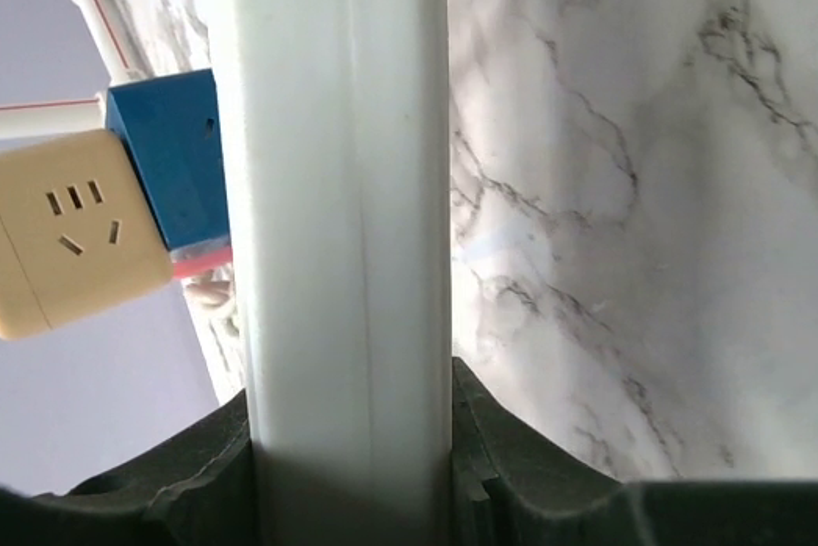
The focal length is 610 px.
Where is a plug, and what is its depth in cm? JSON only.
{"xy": [49, 226], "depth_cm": 19.1}
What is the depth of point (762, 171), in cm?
13.1
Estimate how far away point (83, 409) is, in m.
0.59
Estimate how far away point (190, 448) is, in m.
0.09
